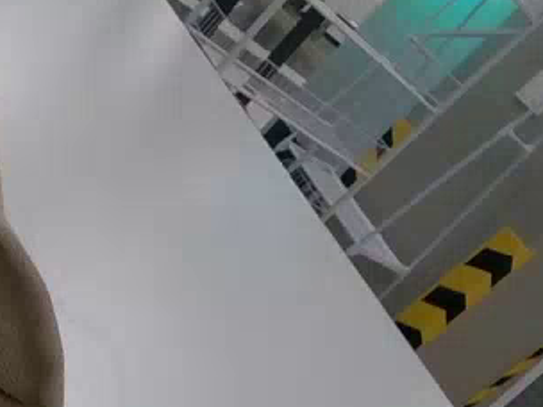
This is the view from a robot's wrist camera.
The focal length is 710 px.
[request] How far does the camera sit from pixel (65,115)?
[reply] ~48.3 cm
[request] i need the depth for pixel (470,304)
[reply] ~236.4 cm
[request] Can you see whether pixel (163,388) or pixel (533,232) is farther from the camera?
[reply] pixel (533,232)
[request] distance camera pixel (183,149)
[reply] ~59.9 cm
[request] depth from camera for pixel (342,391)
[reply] ~47.2 cm
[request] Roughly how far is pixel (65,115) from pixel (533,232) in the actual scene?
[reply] ~203.5 cm
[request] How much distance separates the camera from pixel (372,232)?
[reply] ~219.3 cm
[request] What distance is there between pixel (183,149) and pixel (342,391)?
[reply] ~24.5 cm
